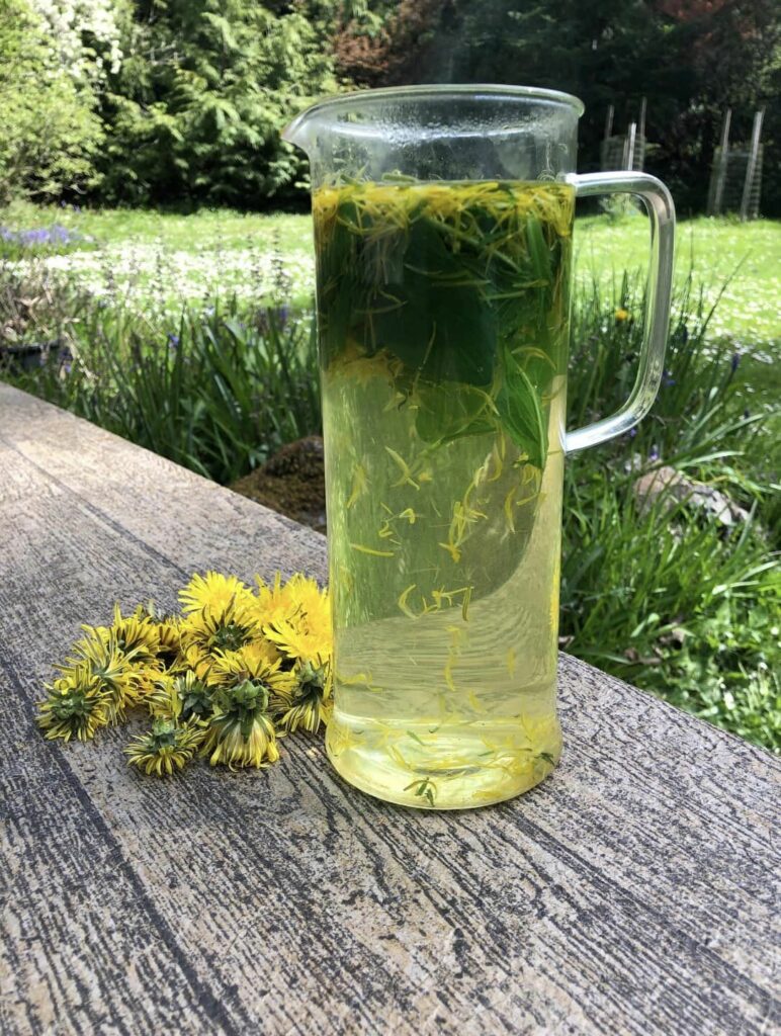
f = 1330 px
Length of the pitcher handle (longest side)? Give it in cm. Digits only.
10.2

Let me know whether the dandelion flower at (242, 728) exceeds 1.6 cm in width.
yep

Determine whether the glass pitcher or the pitcher rim is larger by longest dimension.
glass pitcher

Can you tell how far the pitcher handle is from the camera? Give it in cm. Digits only.
53.0

distance from the floating herb leaf at (522, 412) to the pitcher handle at (654, 298)? Give it in cm. Digits only.
9.5

What's the as-the-crow-flies distance from the glass pitcher at (454, 423) to the pitcher rim at (441, 91)? Give it in cm. Digits only.
11.3

Before I do anything, I need to know how wide the floating herb leaf at (522, 412) is. Give it in cm. Digits only.
1.5

